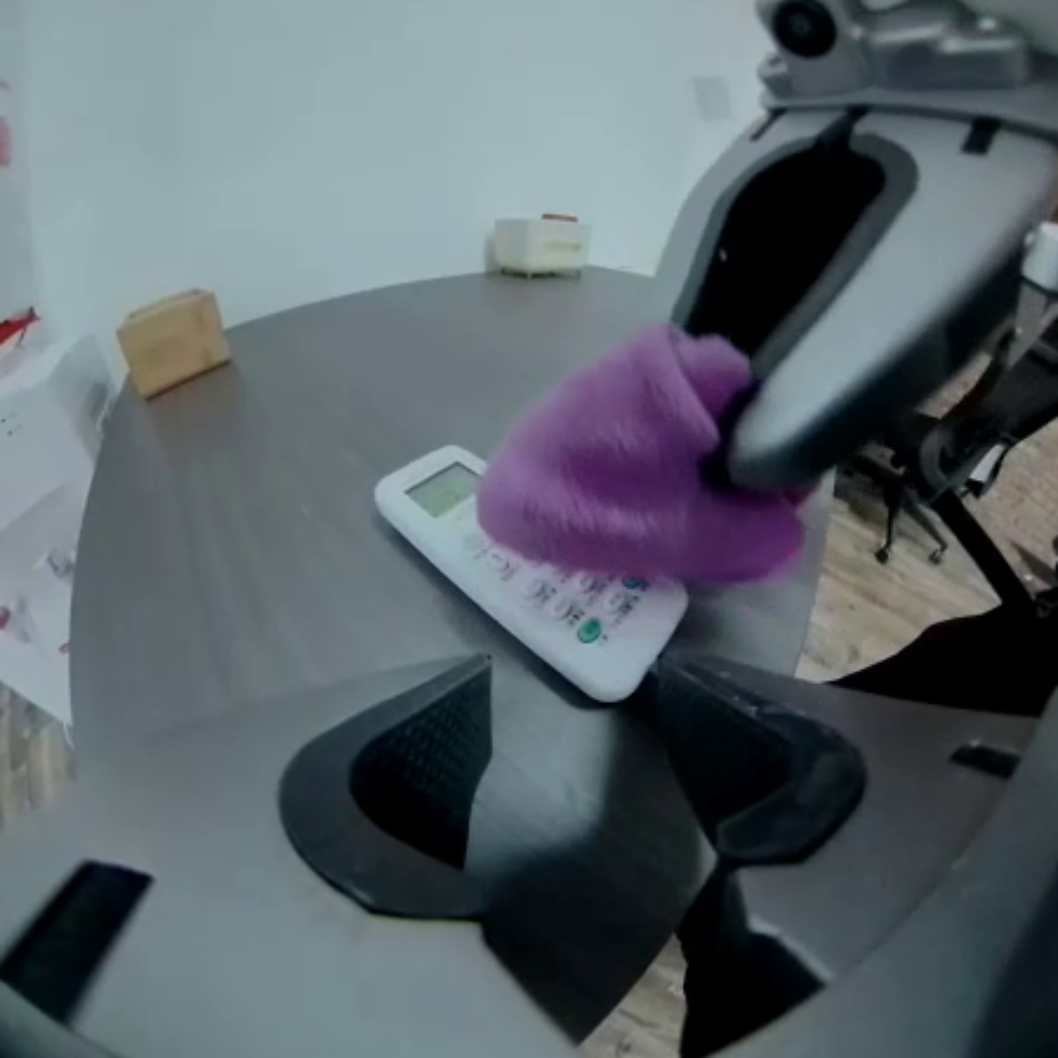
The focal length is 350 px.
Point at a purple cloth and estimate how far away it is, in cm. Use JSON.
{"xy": [594, 481], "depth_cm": 6.8}
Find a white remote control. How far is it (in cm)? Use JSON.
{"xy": [599, 627], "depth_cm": 10.2}
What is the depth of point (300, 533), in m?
0.143
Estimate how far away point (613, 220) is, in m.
1.026
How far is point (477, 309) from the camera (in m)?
0.471
